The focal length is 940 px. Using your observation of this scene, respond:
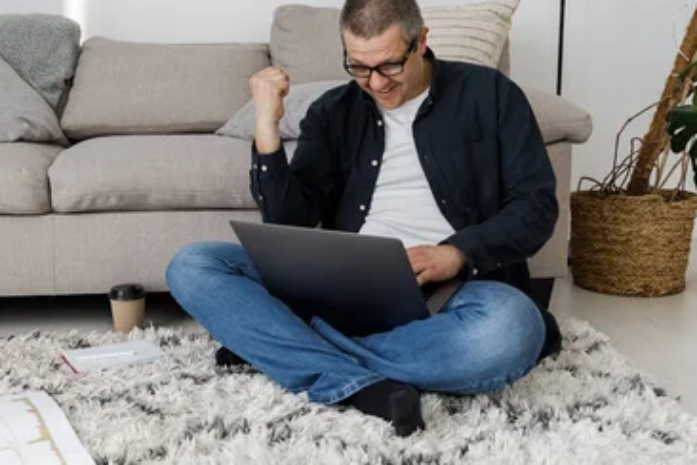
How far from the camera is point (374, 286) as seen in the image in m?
1.60

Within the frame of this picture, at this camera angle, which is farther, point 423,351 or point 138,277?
point 138,277

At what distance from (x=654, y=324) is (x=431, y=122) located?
36.9 inches

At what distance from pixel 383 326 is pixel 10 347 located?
2.90 ft

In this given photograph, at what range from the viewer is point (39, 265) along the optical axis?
2302 mm

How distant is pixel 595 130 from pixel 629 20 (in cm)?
42

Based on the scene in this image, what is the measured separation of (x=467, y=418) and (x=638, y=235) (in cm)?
123

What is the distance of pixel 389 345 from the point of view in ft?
5.57

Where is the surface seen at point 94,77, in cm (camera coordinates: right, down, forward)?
(-79, -48, 284)

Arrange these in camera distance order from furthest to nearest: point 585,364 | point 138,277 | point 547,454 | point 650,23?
1. point 650,23
2. point 138,277
3. point 585,364
4. point 547,454

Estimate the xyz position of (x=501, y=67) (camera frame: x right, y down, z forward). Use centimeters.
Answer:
(48, -52, 299)

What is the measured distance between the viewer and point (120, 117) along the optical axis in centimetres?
277

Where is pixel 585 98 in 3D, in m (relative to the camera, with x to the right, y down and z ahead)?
(0.87, -0.50, 3.51)

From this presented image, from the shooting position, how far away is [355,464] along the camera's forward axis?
1445 millimetres

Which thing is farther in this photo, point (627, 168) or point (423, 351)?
point (627, 168)

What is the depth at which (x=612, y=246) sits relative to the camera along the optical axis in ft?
8.91

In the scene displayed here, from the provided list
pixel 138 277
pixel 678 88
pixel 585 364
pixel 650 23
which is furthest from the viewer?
pixel 650 23

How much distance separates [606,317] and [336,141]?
97 cm

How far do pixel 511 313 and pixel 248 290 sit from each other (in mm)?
481

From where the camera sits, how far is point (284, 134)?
8.08ft

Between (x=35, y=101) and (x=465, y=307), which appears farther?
(x=35, y=101)

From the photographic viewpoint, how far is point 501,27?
281 centimetres

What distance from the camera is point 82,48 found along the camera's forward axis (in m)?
3.00
